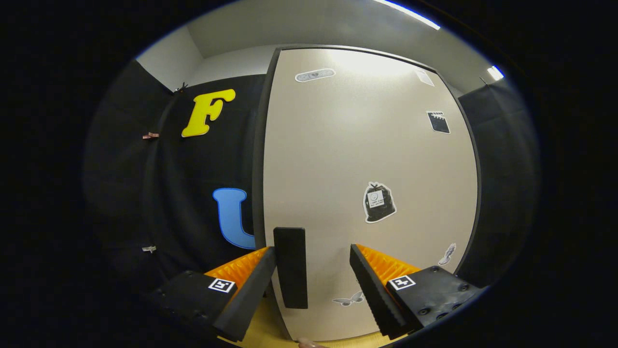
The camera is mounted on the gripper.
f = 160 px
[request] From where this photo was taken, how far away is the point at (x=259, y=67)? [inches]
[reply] 26.1 in
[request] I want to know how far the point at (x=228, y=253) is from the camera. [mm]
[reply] 524 mm
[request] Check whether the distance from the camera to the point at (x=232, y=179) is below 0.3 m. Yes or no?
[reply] No
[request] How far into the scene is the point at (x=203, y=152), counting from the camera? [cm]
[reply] 55.6 cm
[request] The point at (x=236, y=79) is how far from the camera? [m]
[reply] 0.615 m
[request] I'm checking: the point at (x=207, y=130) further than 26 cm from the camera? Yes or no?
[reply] Yes
